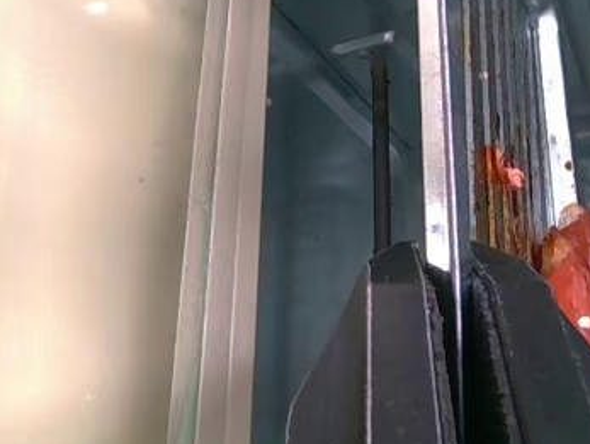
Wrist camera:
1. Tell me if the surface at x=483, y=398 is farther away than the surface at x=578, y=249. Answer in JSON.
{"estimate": false}
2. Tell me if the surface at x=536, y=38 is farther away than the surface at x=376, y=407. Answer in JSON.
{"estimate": true}
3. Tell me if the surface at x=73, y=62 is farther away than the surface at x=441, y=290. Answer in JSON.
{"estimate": true}
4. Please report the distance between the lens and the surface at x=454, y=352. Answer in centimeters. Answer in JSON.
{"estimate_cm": 7.6}
